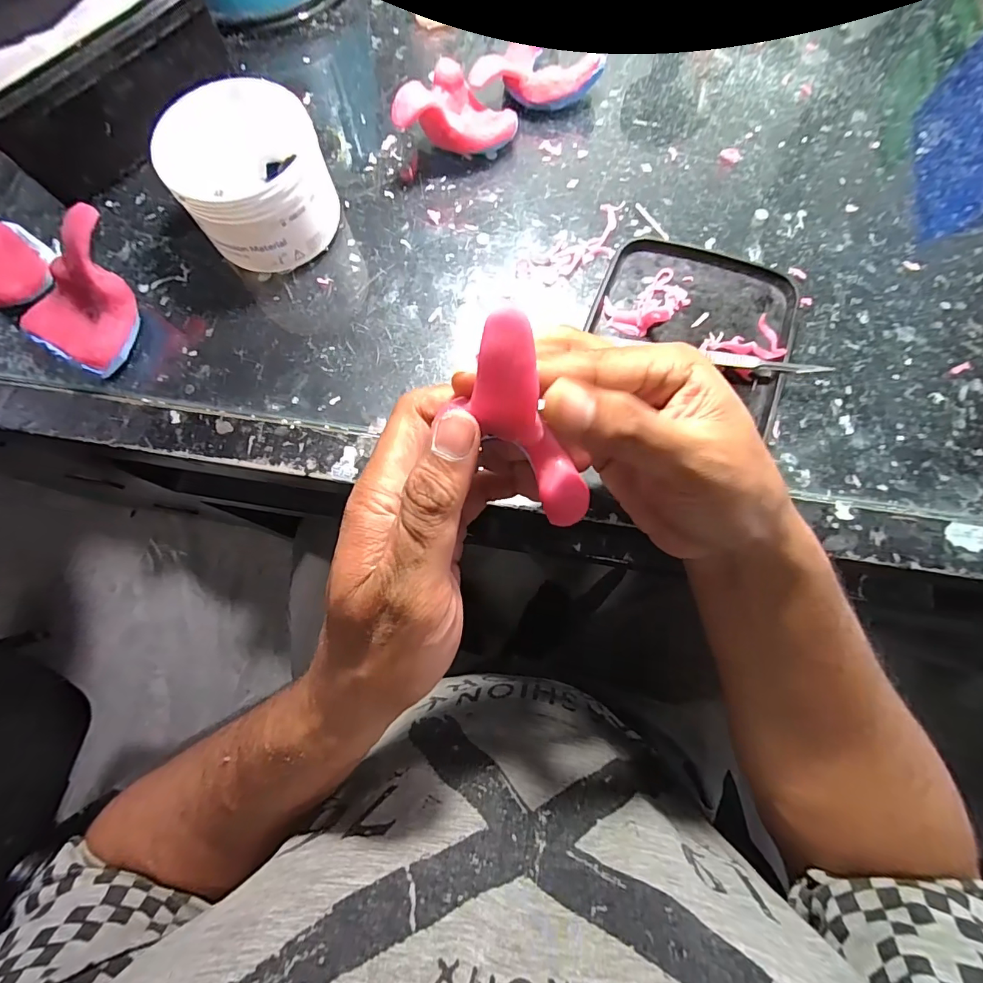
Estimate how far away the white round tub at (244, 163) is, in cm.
29.4
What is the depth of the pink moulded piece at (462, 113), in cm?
32.4
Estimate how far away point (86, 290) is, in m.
0.26
